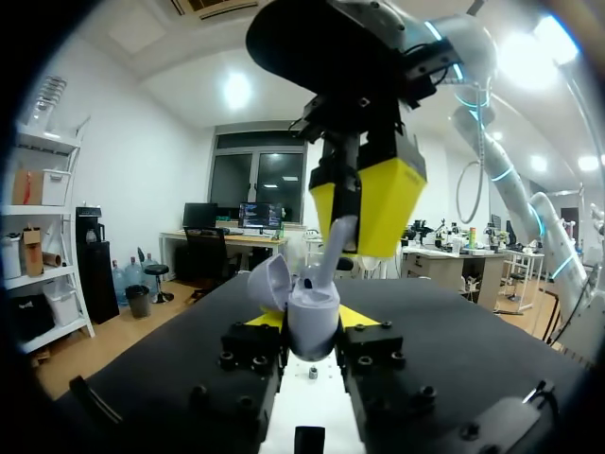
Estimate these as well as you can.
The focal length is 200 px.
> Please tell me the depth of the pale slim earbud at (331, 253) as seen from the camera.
3.2 inches or so.
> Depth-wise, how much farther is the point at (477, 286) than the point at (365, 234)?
The point at (477, 286) is 48.5 inches farther back.
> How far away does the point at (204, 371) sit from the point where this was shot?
It's about 6.7 inches away.
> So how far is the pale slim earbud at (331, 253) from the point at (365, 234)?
roughly 0.7 inches
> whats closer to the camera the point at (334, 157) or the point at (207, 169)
It's the point at (334, 157).
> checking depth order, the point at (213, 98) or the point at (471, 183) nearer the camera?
The point at (213, 98) is closer to the camera.
